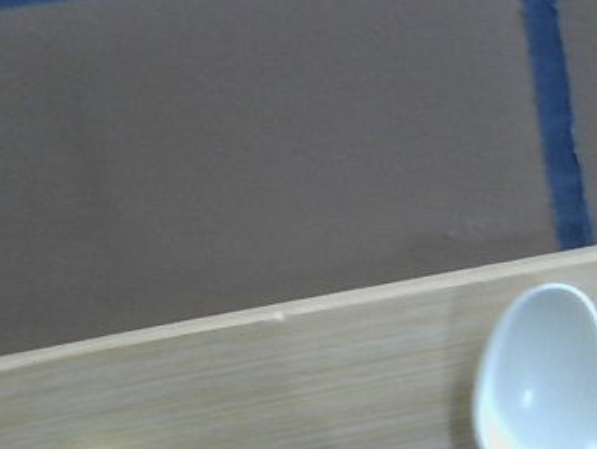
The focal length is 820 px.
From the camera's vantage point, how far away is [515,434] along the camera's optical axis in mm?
192

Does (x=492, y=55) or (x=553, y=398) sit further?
(x=492, y=55)

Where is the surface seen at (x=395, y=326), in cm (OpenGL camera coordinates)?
(2.3, -2.5, -19.9)

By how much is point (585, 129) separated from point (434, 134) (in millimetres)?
40

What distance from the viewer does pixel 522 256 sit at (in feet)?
0.713

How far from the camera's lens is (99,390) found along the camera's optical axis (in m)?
0.195

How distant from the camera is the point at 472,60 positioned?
21.7 cm

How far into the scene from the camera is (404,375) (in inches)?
7.83

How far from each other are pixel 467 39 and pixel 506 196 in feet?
0.140

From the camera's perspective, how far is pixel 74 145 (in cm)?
21.3

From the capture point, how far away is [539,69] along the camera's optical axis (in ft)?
0.716

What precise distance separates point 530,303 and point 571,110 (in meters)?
0.059

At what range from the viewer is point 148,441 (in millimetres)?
195

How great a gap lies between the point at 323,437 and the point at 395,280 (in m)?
0.045

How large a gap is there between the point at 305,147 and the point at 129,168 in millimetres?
46

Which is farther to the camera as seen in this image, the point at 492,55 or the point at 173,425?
the point at 492,55

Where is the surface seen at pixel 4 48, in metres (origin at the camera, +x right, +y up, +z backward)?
(-0.077, 0.046, -0.212)

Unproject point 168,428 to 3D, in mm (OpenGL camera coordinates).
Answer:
(-31, -49, -195)

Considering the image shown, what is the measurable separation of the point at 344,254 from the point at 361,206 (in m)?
0.013

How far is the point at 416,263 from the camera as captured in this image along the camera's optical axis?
0.216m
